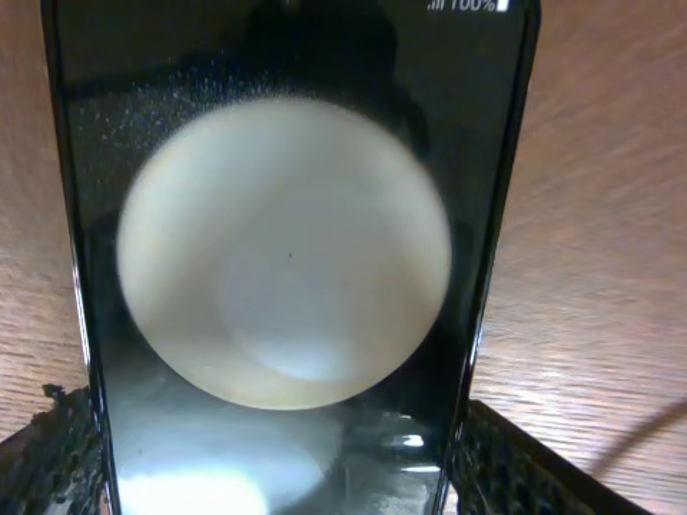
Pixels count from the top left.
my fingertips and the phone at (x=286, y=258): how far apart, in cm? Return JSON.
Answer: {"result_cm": 3.9}
